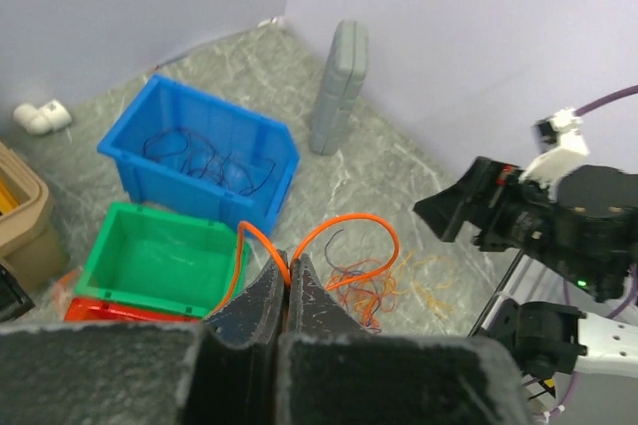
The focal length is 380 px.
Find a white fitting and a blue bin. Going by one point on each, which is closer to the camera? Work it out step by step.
White fitting: at (43, 119), depth ~ 55.6 cm
Blue bin: at (205, 157), depth ~ 62.2 cm
Compare the depths: 55.6 < 62.2
Closer: white fitting
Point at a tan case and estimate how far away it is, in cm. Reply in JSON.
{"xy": [17, 238], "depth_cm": 33.8}
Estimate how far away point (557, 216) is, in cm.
32.1
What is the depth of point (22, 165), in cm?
37.0
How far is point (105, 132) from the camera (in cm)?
60.8
